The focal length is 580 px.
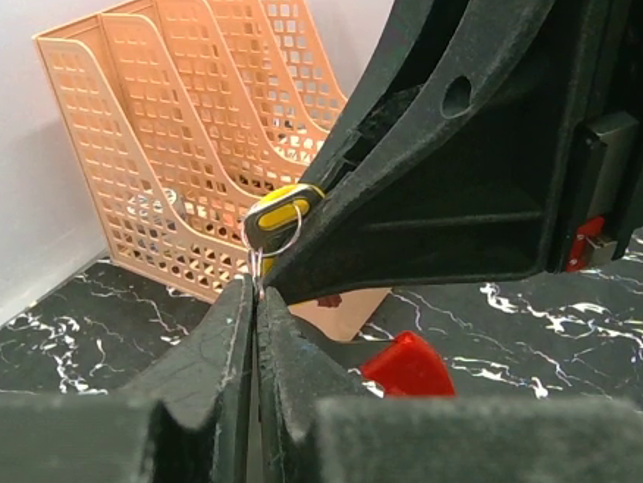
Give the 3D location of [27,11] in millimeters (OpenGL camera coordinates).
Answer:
(-311, 244, -571)

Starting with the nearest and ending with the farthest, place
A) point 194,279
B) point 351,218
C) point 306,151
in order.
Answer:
point 351,218
point 194,279
point 306,151

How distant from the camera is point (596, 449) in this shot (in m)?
0.03

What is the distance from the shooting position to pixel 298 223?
16.1 centimetres

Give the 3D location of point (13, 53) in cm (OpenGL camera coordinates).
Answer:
(-32.4, 19.9, -57.1)

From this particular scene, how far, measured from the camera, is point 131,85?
0.61m

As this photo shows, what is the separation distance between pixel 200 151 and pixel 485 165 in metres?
0.50

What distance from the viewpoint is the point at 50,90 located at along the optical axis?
0.56 m

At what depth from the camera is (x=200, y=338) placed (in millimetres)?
103

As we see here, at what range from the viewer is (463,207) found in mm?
155

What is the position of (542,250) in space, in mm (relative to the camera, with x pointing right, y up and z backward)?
(58, -2, -160)

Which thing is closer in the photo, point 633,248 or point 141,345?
point 141,345

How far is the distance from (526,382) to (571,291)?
12.9 centimetres

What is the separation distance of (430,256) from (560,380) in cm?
37.2

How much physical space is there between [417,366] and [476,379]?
35.7cm

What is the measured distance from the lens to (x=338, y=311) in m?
0.51

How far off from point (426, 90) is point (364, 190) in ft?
0.09

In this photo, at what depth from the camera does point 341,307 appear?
0.51 metres

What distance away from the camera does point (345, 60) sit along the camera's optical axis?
2.845 ft

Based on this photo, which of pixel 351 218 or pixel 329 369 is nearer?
pixel 329 369

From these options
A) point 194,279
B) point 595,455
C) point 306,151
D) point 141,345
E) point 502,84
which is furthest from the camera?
point 306,151

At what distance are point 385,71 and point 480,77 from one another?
0.04 m

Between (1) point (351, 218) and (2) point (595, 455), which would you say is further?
(1) point (351, 218)
